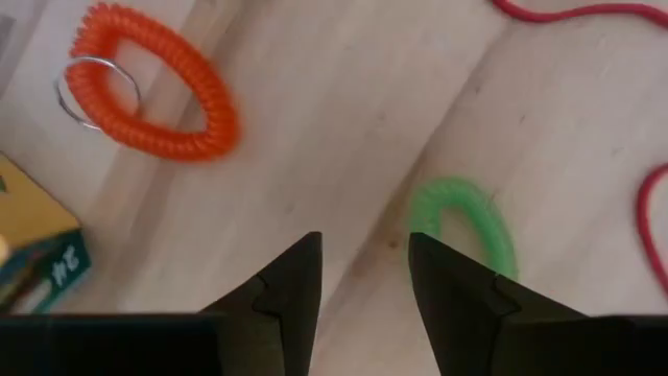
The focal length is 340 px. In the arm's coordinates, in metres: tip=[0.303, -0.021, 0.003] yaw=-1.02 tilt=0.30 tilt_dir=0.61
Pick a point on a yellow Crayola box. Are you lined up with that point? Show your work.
Yellow Crayola box: pixel (45, 260)
Going straight down, the gripper lands at: (365, 241)
Error right in the image: about -0.109 m
Error up in the image: about -0.004 m
Image right, in the arm's axes = (cos(yaw), sin(yaw)) = (cos(-1.02), sin(-1.02)) = (0.523, -0.852)
Image up, in the arm's axes = (-sin(yaw), cos(yaw)) = (0.852, 0.523)
Move = error right * image right + error up * image up = -0.109 * (0.523, -0.852) + (-0.004) * (0.852, 0.523) = (-0.060, 0.091) m
Goal = tip + move = (0.303, -0.021) + (-0.060, 0.091) = (0.243, 0.070) m
Length of the move = sqrt((-0.060)^2 + 0.091^2) = 0.109 m
Lined up (within 0.02 m)? 0.109 >= 0.02, so no
